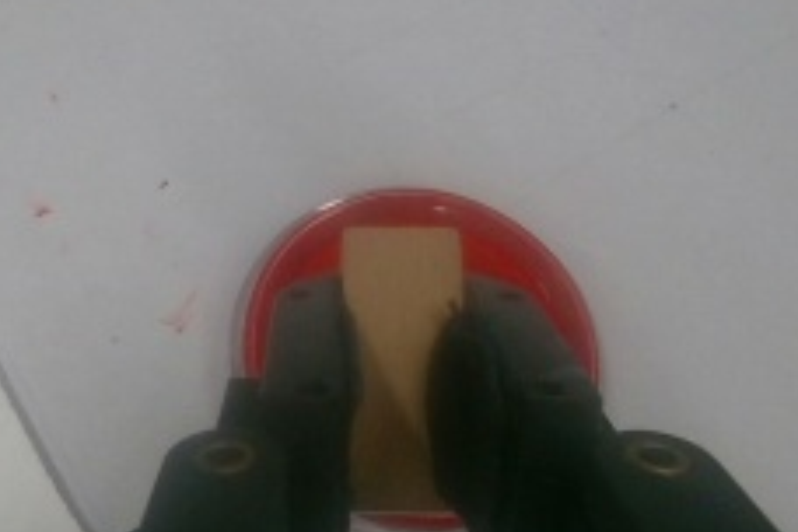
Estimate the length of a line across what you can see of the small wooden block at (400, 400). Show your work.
True size ~ 3.7 cm
Edge pixels: (400, 229), (400, 509)
Apparent size = 509 - 229 = 280 px
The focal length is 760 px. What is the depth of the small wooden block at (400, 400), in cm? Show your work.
Depth = focal length * true size / apparent size = 760 * 3.7 / 280 = 10.0 cm
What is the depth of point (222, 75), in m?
0.202
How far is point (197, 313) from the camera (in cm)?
17.4
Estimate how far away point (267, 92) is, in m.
0.201
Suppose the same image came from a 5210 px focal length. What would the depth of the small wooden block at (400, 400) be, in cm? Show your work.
Depth = focal length * true size / apparent size = 5210 * 3.7 / 280 = 68.8 cm
